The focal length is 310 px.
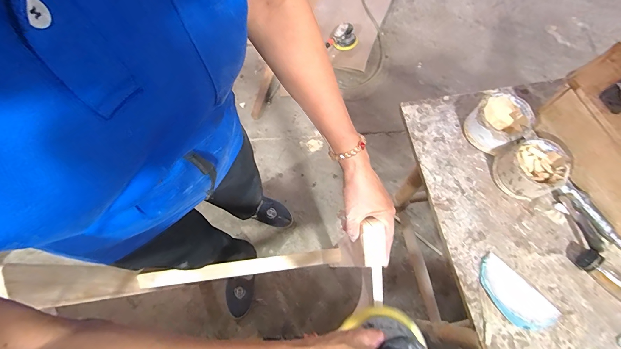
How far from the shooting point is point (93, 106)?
161 mm

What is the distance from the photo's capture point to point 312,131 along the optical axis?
1.279 m

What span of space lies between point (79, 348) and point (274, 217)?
896 mm

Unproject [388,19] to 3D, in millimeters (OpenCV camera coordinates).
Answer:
(379, -753, 1489)

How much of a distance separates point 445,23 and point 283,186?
3.720 feet

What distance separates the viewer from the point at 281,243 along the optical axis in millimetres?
1108

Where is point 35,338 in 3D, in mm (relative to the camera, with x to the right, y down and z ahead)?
(-183, 109, 204)

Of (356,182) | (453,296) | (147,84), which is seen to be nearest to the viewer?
(147,84)

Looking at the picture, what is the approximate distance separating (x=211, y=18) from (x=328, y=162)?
1.059 metres

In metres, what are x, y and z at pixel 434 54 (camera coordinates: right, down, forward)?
(0.574, -0.558, 1.426)

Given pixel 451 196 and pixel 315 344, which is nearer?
pixel 315 344

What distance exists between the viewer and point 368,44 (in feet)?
4.754

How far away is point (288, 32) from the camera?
0.314 metres

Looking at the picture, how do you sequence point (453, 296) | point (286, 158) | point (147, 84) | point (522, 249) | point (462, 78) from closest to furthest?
point (147, 84)
point (522, 249)
point (453, 296)
point (286, 158)
point (462, 78)

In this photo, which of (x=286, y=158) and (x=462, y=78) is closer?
(x=286, y=158)

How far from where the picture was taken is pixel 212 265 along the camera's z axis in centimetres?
67.8

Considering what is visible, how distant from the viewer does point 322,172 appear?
121.2 cm

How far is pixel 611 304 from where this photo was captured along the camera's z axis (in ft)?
1.419

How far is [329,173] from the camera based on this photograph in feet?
3.983

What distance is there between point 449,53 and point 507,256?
1240 mm

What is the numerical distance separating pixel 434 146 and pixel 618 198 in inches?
10.14

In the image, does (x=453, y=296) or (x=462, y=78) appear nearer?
(x=453, y=296)

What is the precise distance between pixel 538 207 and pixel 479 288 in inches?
6.77
